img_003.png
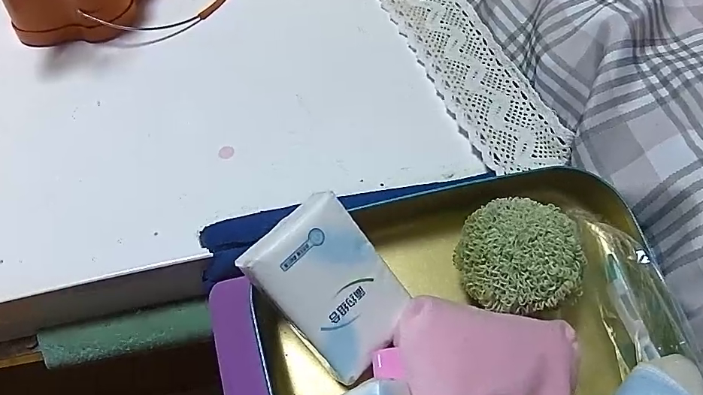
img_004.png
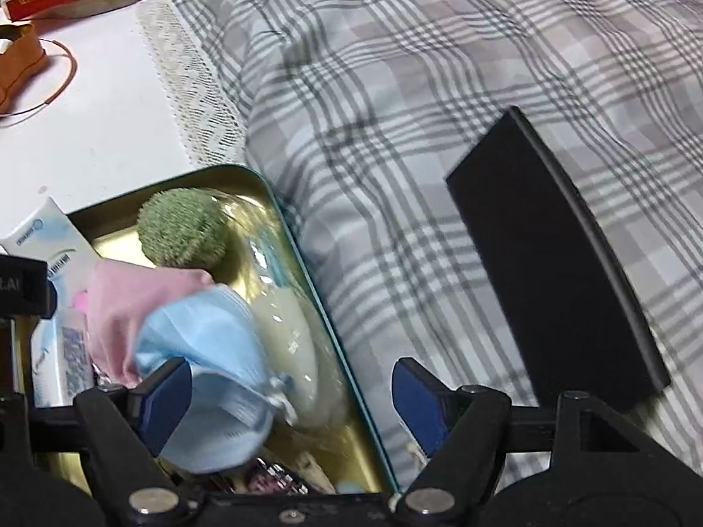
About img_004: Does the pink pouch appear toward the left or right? left
